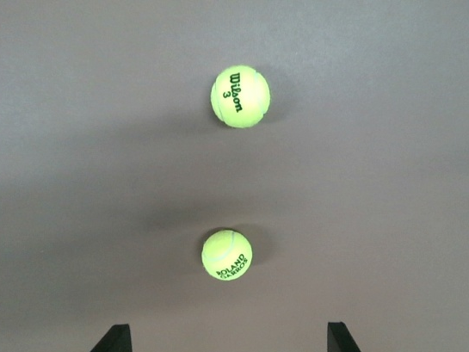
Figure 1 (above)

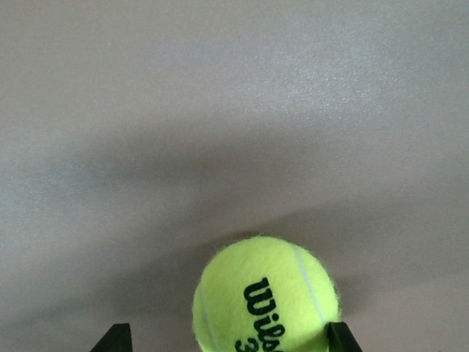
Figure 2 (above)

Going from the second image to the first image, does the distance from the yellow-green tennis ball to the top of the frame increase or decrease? decrease
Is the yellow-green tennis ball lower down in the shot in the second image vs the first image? yes
